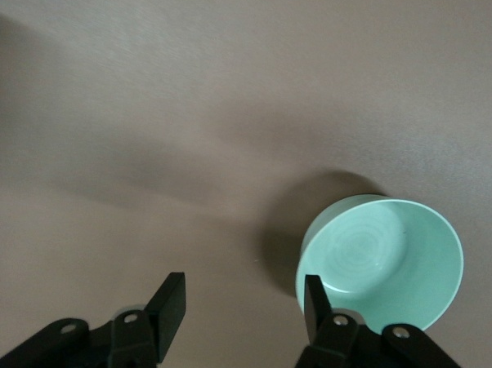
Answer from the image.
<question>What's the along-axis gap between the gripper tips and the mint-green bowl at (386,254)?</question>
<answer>101 mm.</answer>
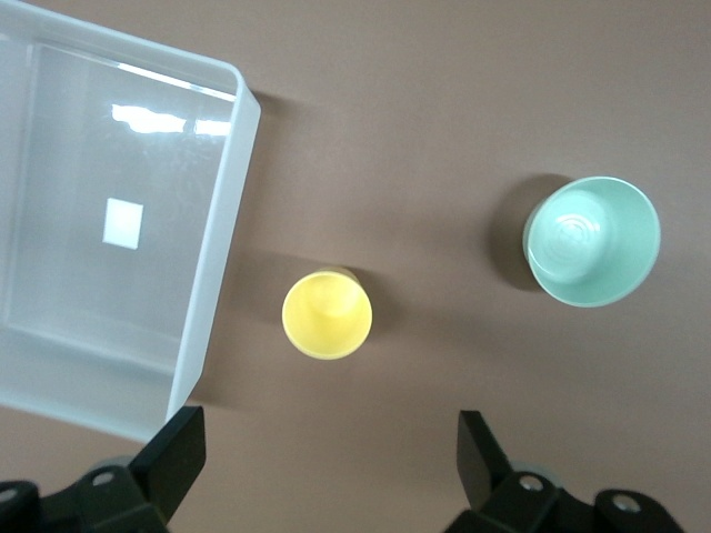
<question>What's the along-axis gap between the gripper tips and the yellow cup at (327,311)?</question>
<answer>286 mm.</answer>
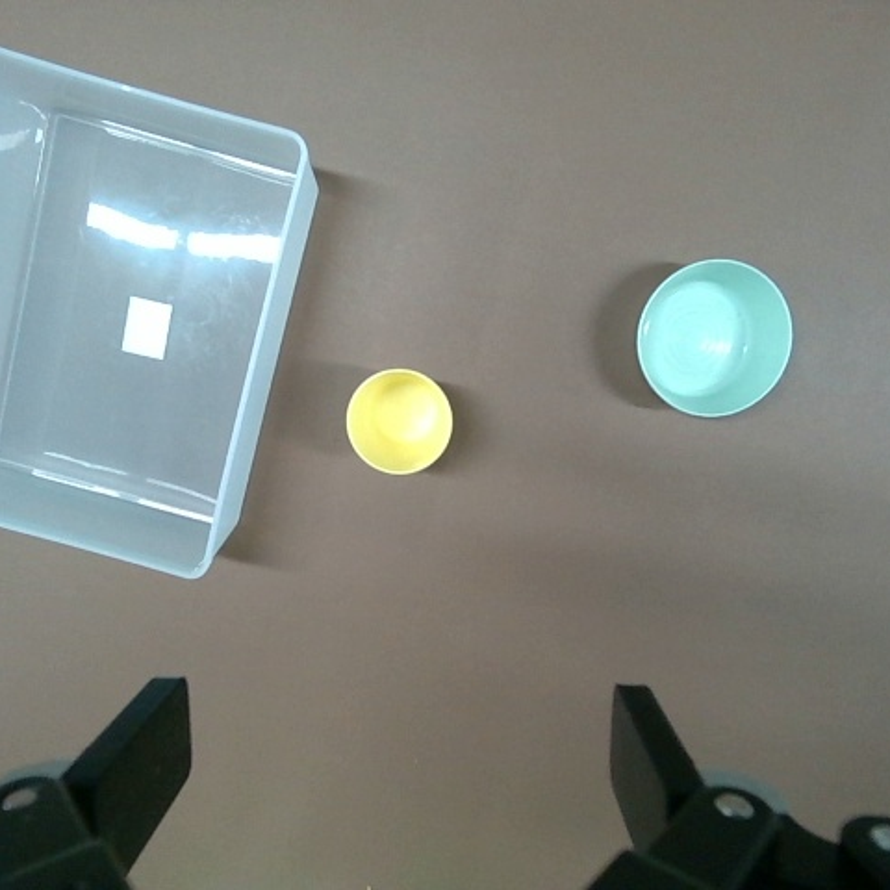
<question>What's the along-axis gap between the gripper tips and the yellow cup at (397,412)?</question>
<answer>441 mm.</answer>
